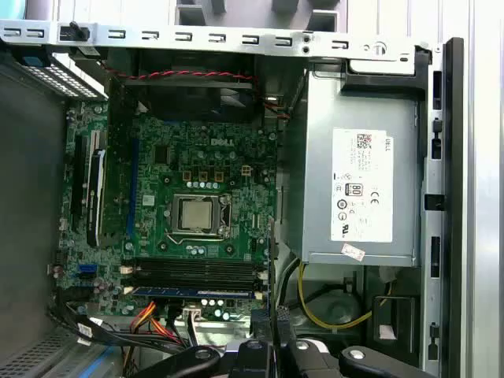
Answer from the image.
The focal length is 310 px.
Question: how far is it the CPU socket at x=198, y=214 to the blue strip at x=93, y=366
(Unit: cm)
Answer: 17.2 cm

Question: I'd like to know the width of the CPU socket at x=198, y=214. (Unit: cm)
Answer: 6.5 cm

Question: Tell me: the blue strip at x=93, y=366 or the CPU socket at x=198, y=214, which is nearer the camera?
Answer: the blue strip

